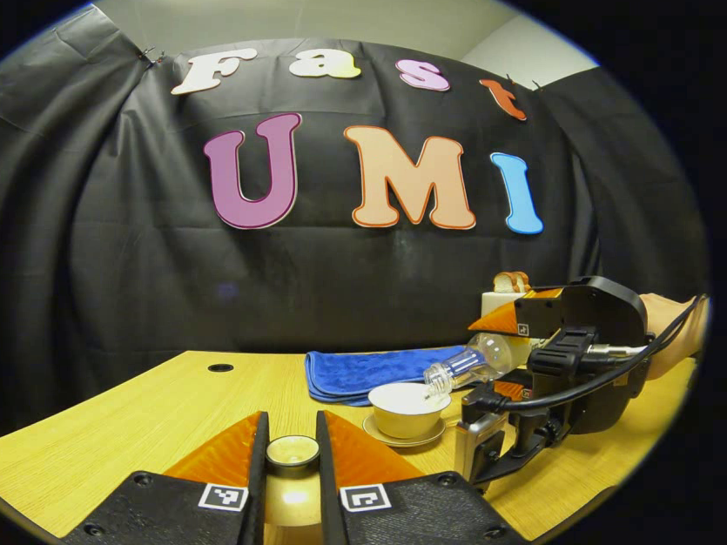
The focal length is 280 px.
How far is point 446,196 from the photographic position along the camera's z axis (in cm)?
69.9

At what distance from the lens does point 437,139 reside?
2.303ft

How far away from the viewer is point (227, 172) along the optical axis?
0.591 meters

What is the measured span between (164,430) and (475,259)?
773mm

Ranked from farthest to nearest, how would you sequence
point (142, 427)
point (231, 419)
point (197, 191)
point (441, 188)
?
1. point (441, 188)
2. point (197, 191)
3. point (231, 419)
4. point (142, 427)

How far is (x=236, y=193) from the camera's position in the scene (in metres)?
0.596

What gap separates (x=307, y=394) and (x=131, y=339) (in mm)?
473

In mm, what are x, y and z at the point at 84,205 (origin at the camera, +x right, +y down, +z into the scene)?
(-623, -207, 381)

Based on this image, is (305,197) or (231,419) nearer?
(231,419)

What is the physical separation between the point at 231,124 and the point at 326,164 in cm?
29.8

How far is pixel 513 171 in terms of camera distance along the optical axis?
74.9 cm

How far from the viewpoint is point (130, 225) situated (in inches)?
19.56

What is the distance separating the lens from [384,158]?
0.663 meters

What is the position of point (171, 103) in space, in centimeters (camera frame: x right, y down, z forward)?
(-52.9, -62.8, 55.6)

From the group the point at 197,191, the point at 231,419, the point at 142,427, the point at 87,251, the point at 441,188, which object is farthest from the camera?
the point at 441,188

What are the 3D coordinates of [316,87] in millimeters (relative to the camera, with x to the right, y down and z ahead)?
(-90, -625, 648)

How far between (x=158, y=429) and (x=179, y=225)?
55.4 centimetres

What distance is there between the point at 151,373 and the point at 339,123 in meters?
0.805

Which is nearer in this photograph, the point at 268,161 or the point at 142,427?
the point at 142,427

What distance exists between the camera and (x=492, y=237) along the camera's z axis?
730mm

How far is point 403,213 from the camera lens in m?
0.677

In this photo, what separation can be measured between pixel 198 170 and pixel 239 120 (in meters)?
0.200

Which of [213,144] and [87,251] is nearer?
[87,251]
